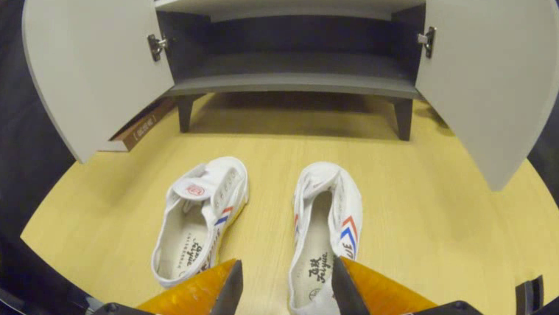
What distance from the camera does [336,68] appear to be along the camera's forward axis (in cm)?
43.0

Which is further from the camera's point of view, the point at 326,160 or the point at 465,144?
the point at 326,160

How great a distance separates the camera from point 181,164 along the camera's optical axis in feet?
1.37

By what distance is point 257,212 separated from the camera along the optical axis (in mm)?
322

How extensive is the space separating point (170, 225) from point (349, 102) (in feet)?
1.66

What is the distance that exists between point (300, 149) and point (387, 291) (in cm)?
35.0

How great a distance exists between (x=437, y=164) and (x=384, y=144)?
113 millimetres

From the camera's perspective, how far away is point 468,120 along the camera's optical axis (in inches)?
8.20

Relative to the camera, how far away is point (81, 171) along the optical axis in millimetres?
431

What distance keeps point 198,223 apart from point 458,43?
0.42m

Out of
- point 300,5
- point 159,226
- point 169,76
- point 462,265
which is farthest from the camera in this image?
point 300,5

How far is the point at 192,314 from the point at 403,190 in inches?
13.64

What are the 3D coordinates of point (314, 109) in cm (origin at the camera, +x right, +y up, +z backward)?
(8.1, 12.9, -54.4)

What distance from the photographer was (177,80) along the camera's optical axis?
1.414 feet

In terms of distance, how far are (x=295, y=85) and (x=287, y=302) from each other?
350 mm

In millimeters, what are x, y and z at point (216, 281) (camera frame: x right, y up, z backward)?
(-35, -77, -110)

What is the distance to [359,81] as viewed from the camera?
367 mm

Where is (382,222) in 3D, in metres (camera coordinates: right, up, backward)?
(0.142, -0.099, -0.290)

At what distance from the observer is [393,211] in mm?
303

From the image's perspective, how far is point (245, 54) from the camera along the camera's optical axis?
565 millimetres

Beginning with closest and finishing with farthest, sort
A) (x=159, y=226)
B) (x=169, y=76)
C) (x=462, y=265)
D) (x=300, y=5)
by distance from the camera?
1. (x=462, y=265)
2. (x=159, y=226)
3. (x=169, y=76)
4. (x=300, y=5)

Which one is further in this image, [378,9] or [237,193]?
[378,9]

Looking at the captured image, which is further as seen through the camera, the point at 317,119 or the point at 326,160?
the point at 317,119
